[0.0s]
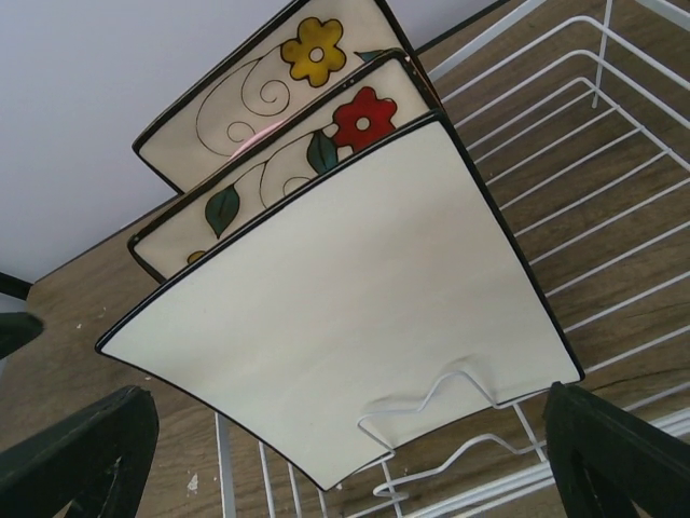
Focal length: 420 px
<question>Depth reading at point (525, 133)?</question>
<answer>Looks like 414 mm.</answer>
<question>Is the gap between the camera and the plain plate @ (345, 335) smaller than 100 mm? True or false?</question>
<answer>false</answer>
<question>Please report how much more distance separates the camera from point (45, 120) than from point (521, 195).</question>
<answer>Point (45, 120) sits 215 mm further back.</answer>
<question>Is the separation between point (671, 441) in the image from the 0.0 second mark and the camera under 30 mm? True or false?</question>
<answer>false</answer>
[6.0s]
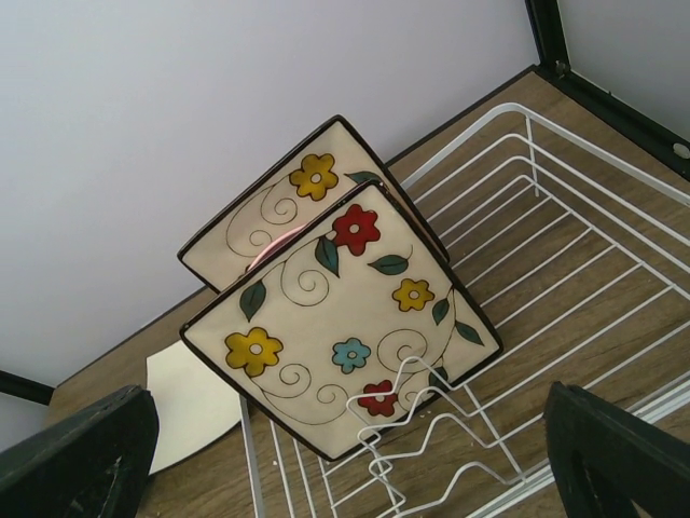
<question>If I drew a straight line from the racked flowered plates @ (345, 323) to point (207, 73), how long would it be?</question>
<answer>It comes to 414 mm.</answer>
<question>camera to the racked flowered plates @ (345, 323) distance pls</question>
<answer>Approximately 368 mm.</answer>
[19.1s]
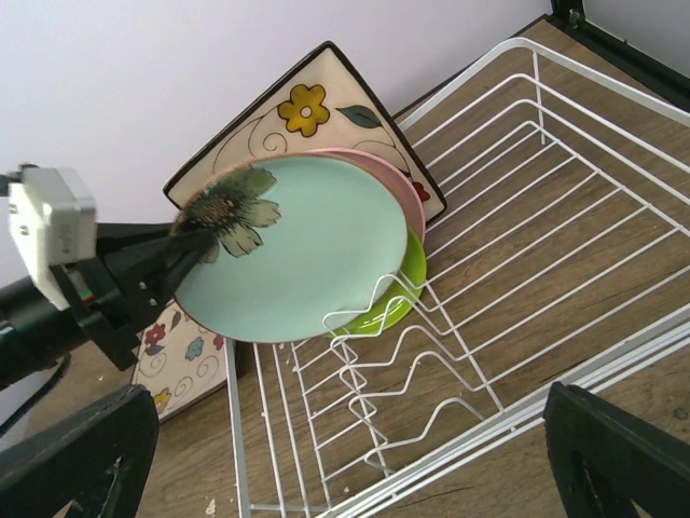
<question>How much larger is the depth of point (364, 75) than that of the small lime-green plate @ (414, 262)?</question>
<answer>226 mm.</answer>
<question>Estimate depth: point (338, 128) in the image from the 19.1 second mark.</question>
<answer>Roughly 400 mm from the viewpoint.</answer>
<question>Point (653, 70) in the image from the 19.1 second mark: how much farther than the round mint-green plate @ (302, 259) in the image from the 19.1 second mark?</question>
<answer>Depth difference is 101 mm.</answer>
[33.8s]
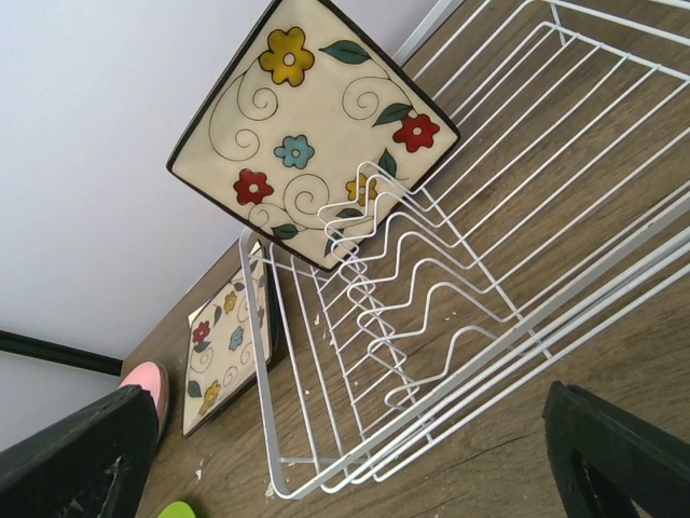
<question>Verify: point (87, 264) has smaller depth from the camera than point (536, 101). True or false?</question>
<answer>false</answer>
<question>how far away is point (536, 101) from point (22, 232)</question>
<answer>About 813 mm, straight-line.</answer>
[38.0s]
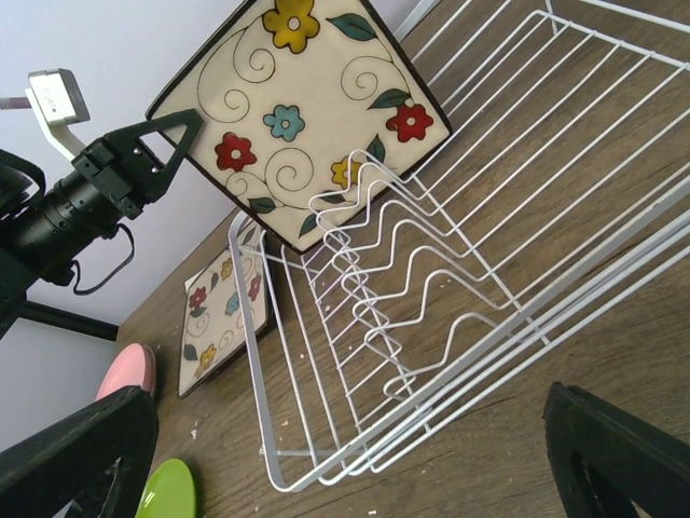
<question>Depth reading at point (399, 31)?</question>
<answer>I'd say 626 mm.</answer>
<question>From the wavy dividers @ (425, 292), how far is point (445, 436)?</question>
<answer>It comes to 125 mm.</answer>
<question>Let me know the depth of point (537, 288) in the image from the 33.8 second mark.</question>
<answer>330 mm or so.</answer>
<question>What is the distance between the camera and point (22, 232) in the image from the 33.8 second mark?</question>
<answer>It's roughly 719 mm from the lens.</answer>
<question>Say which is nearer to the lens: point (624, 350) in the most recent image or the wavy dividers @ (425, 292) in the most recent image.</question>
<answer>That would be point (624, 350) in the most recent image.</answer>
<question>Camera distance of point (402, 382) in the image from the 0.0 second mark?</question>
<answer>I'd estimate 284 mm.</answer>
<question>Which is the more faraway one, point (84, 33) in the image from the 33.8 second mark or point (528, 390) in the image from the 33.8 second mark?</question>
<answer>Point (84, 33) in the image from the 33.8 second mark, by depth.</answer>
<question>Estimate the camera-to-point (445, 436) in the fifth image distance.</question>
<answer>334 mm, roughly.</answer>
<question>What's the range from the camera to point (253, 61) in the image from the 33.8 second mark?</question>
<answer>Its depth is about 354 mm.</answer>
